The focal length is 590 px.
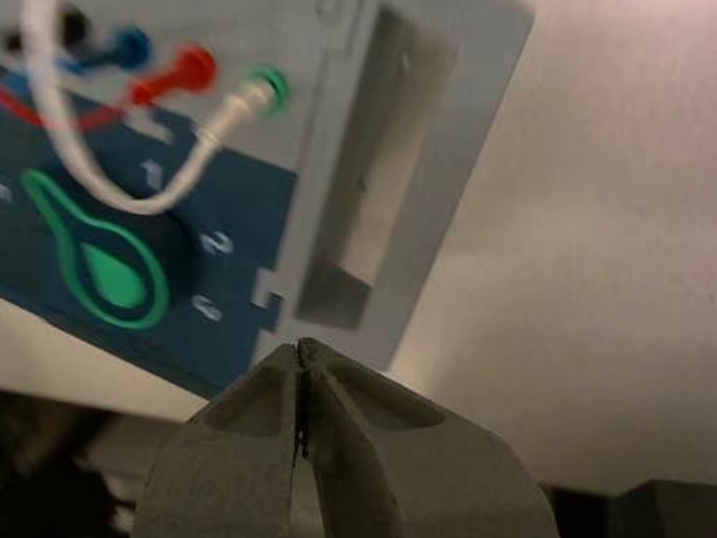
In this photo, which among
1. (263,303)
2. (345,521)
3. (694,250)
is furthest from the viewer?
(694,250)

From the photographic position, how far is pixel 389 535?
7.7cm

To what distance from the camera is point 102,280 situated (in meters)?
0.199

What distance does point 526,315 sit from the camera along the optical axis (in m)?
0.281

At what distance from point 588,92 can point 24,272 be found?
9.36 inches

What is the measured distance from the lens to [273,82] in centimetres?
17.2

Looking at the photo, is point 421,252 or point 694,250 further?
point 694,250

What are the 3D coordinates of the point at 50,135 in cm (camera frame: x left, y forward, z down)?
(11.3, 20.2, -4.9)

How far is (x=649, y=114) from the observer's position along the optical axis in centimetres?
23.0

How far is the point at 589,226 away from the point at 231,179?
0.148 meters

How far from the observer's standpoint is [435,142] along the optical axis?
0.168 metres

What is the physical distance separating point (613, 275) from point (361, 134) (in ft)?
0.444

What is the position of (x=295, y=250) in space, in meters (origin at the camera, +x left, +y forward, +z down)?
(0.021, 0.196, -0.006)

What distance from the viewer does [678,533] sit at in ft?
0.645

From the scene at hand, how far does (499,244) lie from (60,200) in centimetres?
18.0

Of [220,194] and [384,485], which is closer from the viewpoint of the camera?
[384,485]

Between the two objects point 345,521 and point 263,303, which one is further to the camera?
point 263,303

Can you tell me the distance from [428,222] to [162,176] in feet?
0.301

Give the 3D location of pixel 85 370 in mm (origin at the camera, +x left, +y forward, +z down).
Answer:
(190, 391, 71)

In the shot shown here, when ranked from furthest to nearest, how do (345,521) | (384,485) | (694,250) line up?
(694,250)
(345,521)
(384,485)

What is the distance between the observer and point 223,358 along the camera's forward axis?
22.9 cm

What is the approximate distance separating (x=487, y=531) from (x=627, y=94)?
198mm

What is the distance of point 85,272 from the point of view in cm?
20.0
